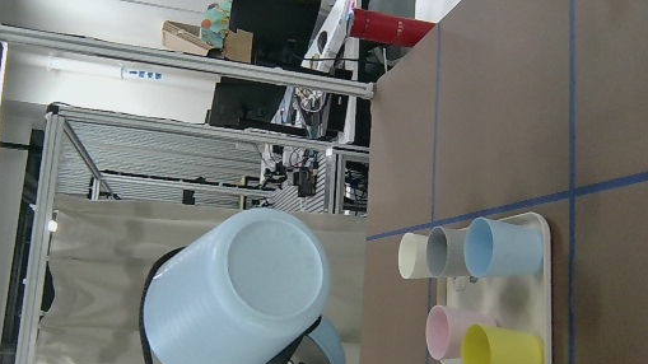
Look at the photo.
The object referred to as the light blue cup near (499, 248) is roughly 10 cm long.
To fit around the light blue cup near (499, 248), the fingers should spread 7 cm.
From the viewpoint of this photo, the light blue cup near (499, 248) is 71 cm away.
